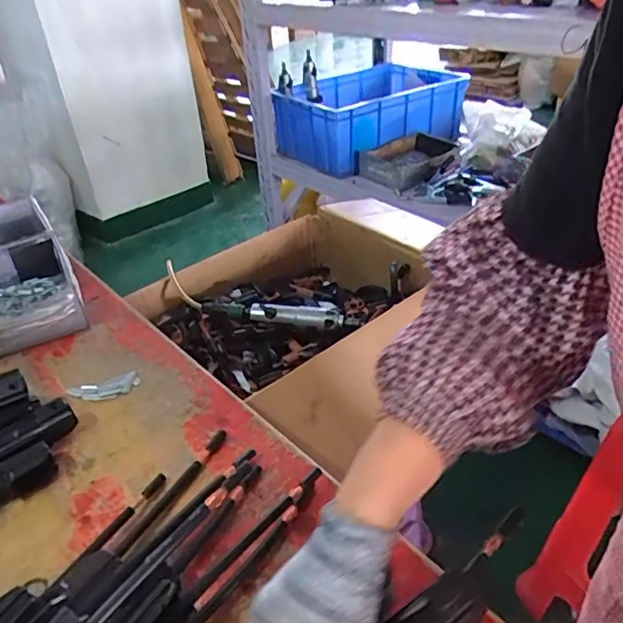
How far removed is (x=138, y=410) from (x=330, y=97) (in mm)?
1585

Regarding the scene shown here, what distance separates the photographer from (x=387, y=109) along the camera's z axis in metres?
1.65

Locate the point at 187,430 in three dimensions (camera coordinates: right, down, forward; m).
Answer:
(-0.128, 0.123, 0.568)

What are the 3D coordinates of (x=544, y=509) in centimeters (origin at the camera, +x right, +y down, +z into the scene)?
(51.0, 43.4, 120.9)

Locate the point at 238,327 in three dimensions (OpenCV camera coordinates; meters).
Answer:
(-0.125, 0.027, 0.940)

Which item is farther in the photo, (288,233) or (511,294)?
(288,233)

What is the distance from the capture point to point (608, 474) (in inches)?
34.24

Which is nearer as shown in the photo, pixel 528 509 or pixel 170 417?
pixel 170 417

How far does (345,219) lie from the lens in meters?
1.07

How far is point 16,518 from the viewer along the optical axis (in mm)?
497

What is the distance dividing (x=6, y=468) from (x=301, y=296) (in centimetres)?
63.2

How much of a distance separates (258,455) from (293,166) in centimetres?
148.7

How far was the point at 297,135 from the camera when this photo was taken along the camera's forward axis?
5.558 feet

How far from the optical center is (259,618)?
12.37 inches

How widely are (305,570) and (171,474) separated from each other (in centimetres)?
24.2

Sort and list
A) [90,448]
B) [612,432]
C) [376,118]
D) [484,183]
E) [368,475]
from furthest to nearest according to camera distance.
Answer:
[376,118], [484,183], [612,432], [90,448], [368,475]

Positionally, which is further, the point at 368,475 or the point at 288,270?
the point at 288,270

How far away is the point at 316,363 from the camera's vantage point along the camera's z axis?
744mm

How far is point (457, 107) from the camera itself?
184.3 cm

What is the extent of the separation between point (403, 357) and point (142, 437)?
0.33m

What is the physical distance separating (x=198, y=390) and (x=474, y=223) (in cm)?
36.6

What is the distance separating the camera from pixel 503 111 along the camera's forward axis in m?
1.70

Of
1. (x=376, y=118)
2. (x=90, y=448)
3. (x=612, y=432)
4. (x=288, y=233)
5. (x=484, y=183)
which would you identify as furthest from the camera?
(x=376, y=118)
